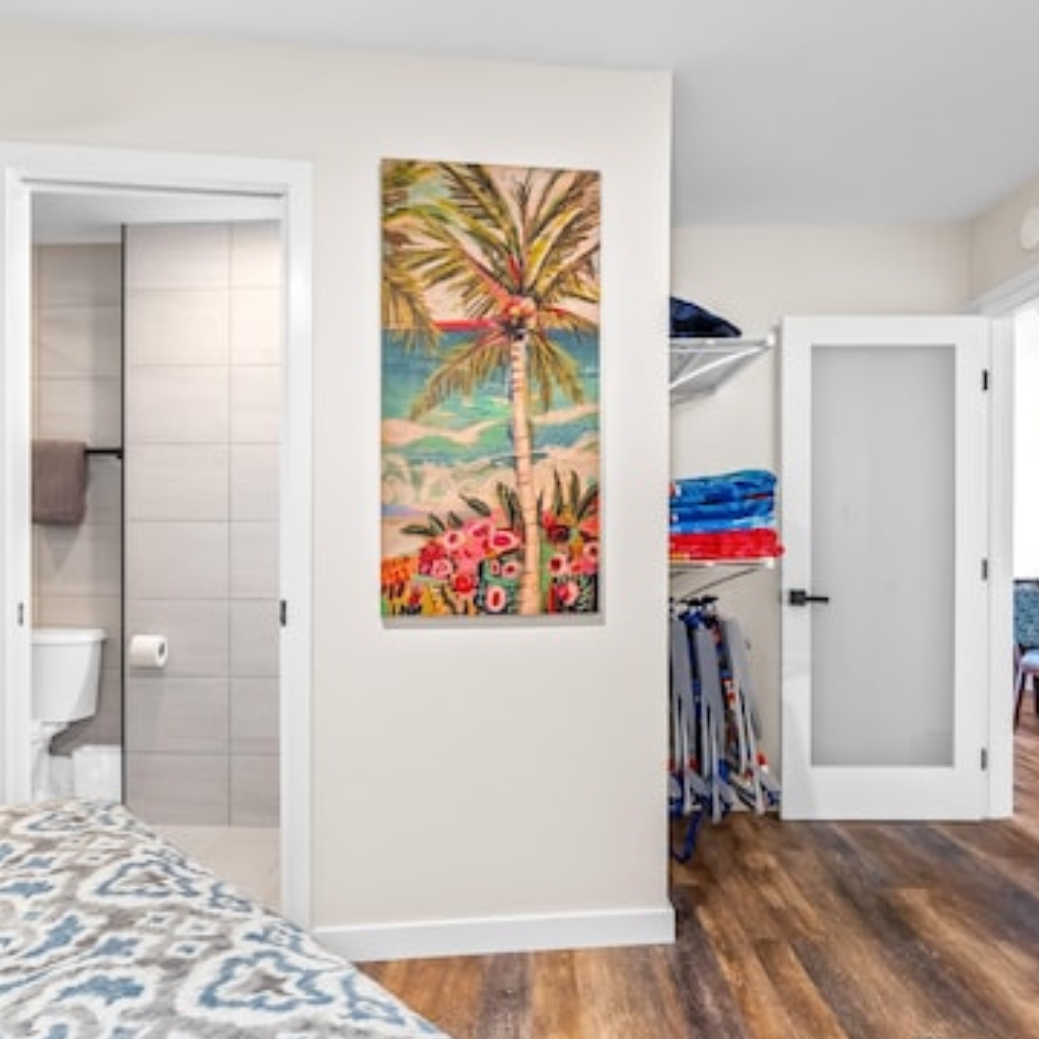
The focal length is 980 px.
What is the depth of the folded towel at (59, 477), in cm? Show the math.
Opposite edges: (59, 439), (59, 527)
Physical size ≈ 34.4 cm
Apparent size = 527 − 439 = 88 px
Depth = focal length × physical size / apparent size = 980 × 34.4 / 88 = 383.1 cm
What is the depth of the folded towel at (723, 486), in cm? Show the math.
Opposite edges: (672, 491), (776, 479)
Physical size ≈ 35.8 cm
Apparent size = √((776 − 672)² + (491 − 479)²) = 105 px
Depth = focal length × physical size / apparent size = 980 × 35.8 / 105 = 334.1 cm
